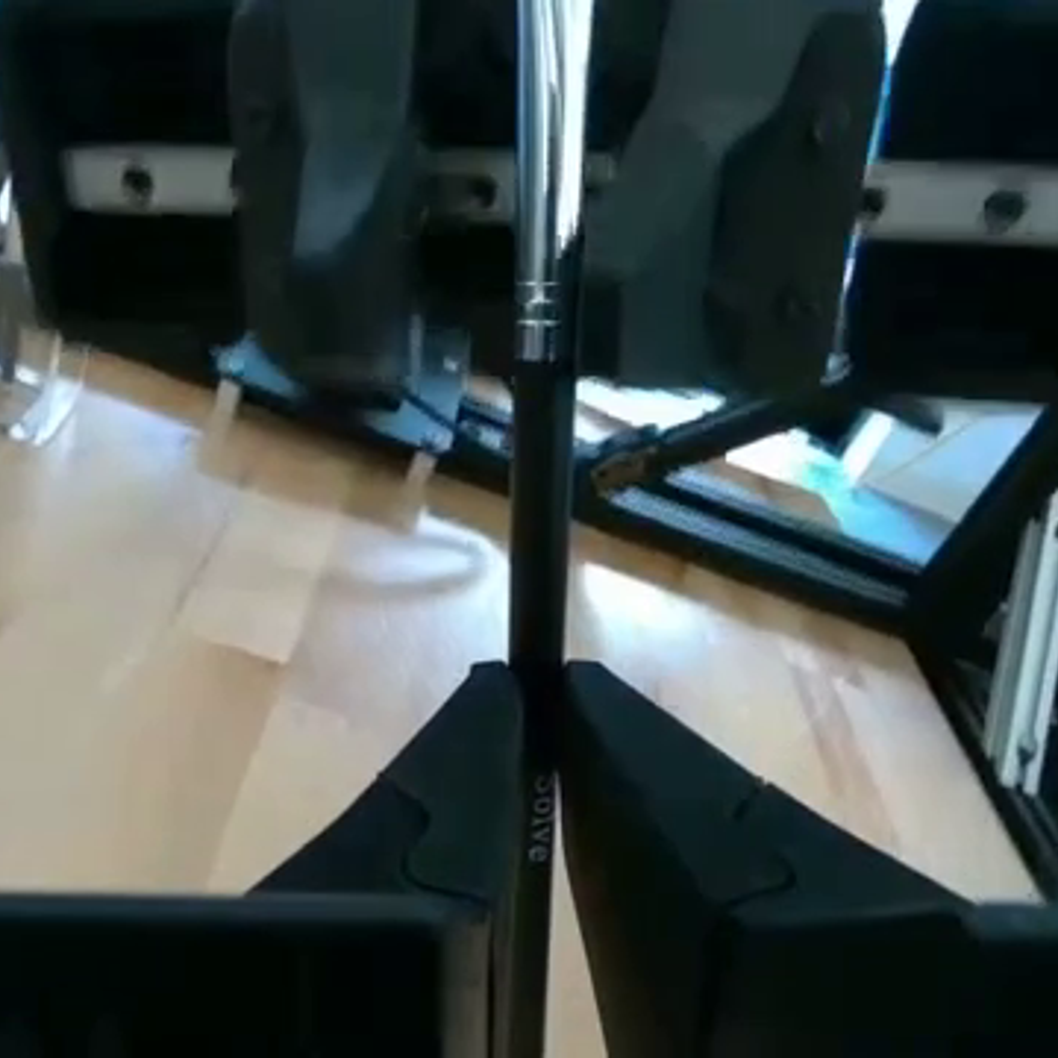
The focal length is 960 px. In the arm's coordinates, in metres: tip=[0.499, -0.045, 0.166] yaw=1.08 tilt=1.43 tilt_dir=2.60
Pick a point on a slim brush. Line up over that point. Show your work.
Slim brush: at (530, 442)
Where the gripper would land: (516, 704)
Offset right in the picture ≈ -0.011 m
Offset up in the picture ≈ 0.002 m
Picture right, in the arm's axes = (cos(yaw), sin(yaw)) = (cos(1.08), sin(1.08)) = (0.471, 0.882)
Picture up, in the arm's axes = (-sin(yaw), cos(yaw)) = (-0.882, 0.471)
Move = offset right * picture right + offset up * picture up = -0.011 * (0.471, 0.882) + 0.002 * (-0.882, 0.471) = (-0.007, -0.009) m
Goal = tip + move = (0.499, -0.045) + (-0.007, -0.009) = (0.492, -0.054) m
Length of the move = sqrt((-0.007)^2 + (-0.009)^2) = 0.011 m
Lined up before moving (within 0.02 m)? 0.011 < 0.02, so yes
